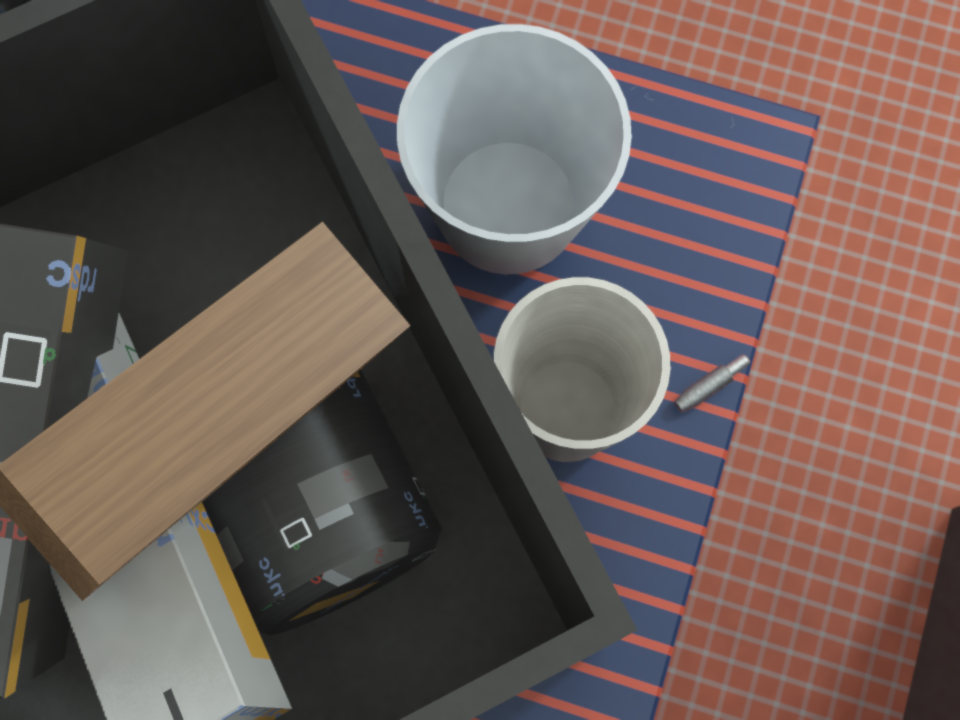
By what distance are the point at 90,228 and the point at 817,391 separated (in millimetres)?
866

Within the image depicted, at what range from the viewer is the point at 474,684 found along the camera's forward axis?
435mm

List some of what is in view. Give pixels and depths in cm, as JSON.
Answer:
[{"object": "cup", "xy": [583, 365], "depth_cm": 58.1}]

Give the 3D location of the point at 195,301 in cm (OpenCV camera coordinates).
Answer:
(-12.4, -2.5, 58.8)

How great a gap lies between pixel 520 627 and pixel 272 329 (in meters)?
0.186

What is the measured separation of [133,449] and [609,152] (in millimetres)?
232

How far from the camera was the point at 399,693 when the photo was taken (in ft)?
1.798

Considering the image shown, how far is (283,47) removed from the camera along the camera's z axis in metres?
0.528

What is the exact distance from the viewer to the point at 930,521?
49.99 inches

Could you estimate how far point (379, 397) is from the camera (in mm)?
578

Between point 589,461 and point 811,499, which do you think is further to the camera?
point 811,499

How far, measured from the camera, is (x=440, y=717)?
1.420 feet

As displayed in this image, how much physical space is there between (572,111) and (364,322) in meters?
0.165

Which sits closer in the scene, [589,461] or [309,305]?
[309,305]

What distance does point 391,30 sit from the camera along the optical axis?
0.624m

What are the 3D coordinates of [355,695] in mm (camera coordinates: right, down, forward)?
(-51, 136, 548)

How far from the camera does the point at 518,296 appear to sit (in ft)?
1.946

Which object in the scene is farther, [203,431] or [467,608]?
[467,608]
